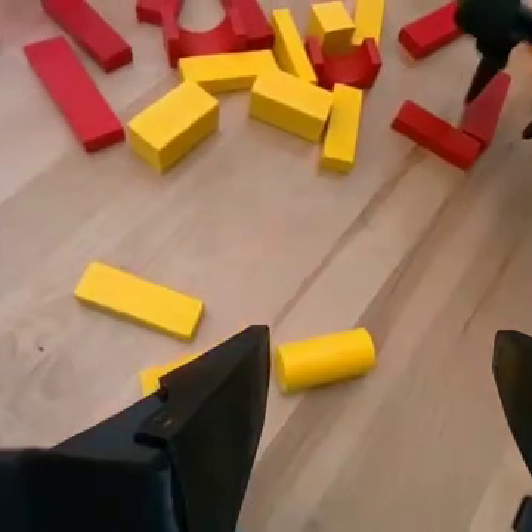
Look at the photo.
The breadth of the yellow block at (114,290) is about 2.6 centimetres.
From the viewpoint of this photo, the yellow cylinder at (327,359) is 30.6 centimetres away.
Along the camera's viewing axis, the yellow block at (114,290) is 30.0 centimetres out.
